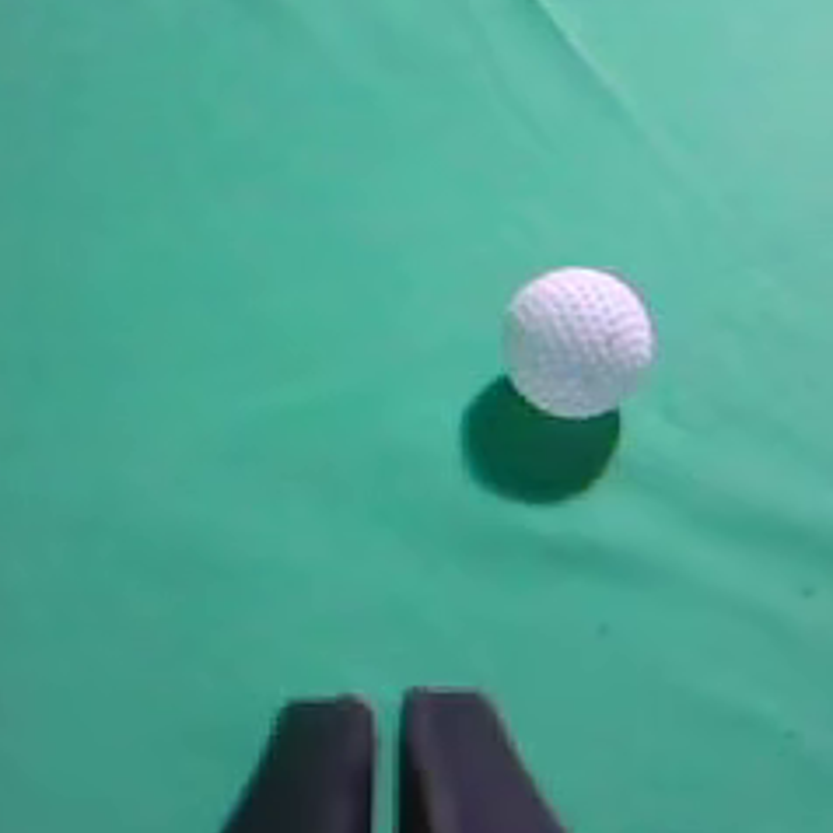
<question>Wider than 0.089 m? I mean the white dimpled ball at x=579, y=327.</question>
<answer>No</answer>
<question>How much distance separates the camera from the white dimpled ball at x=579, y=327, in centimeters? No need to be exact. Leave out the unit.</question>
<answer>44</answer>
